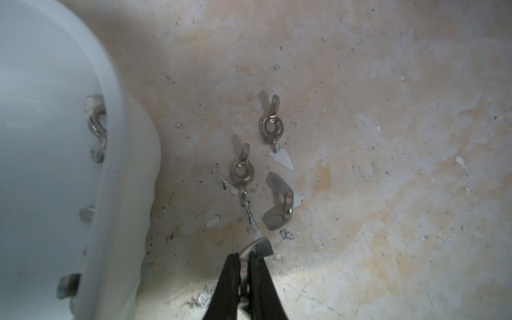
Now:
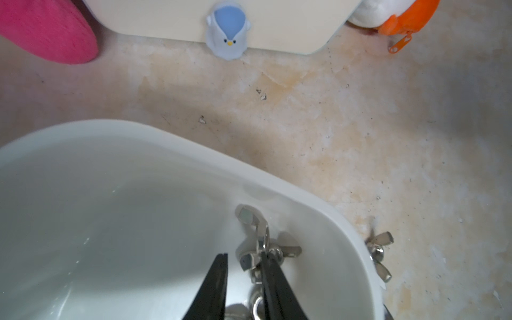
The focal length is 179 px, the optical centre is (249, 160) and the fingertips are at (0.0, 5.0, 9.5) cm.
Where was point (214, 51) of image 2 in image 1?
out of view
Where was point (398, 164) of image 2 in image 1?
[303, 22]
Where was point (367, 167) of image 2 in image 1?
[257, 33]
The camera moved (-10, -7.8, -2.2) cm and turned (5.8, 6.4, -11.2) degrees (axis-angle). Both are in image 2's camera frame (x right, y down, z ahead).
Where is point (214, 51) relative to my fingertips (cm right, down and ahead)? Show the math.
Same point in image 1: out of view, so can't triangulate
Depth ≈ 12.5 cm
Right of the camera ≈ -2.5 cm
Down from the camera ≈ -7.2 cm
From the fingertips = (right, down, depth) − fingertips = (-2.5, -7.2, 12.5) − (0.0, 5.0, 9.5) = (-2.5, -12.2, 3.0) cm
Would closing now pinch that exact spot? no
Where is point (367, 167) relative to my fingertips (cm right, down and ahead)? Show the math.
Same point in image 1: (257, 33)
Lens distortion: small
Without the rotation = (257, 33) rotated by (-5.8, -6.4, 11.2) degrees = (258, 61)
Disparity in x = 258 − 367 = -109 px
Pixels from centre = 258 − 249 = 9 px
Depth = (focal length × move right − pixels from centre × move ahead) ÷ disparity = (179 × (-10) − 9 × (-2.2)) ÷ (-109) = (-1790 − (-19.8)) ÷ (-109) = -1770.2 ÷ (-109) = 16.2 cm
Right of the camera = (x − centre x) × depth ÷ focal length = (367 − 249) × 16.2 ÷ 179 = 10.7 cm
Down from the camera = (y − centre y) × depth ÷ focal length = (167 − 160) × 16.2 ÷ 179 = 0.6 cm
From the fingertips = (right, down, depth) − fingertips = (10.7, 0.6, 16.2) − (0.0, 5.0, 9.5) = (10.7, -4.4, 6.7) cm
Would closing now pinch that exact spot? no
